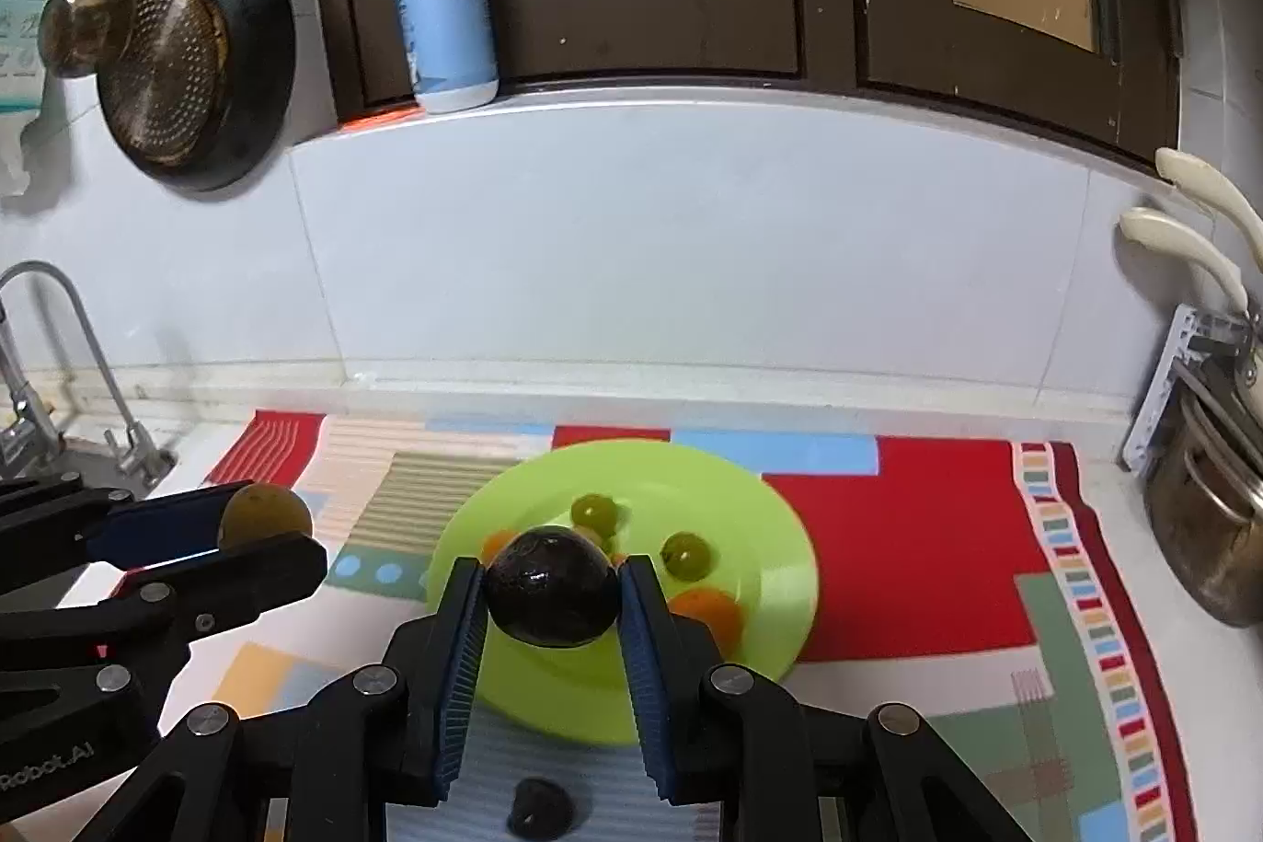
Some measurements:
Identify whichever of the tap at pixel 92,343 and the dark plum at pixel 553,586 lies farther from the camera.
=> tap
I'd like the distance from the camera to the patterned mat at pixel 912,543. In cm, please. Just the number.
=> 30.1
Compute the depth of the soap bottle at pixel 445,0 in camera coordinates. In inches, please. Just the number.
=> 11.0
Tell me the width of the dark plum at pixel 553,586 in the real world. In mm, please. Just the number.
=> 27
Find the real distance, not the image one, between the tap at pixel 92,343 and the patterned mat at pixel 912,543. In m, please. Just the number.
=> 0.661
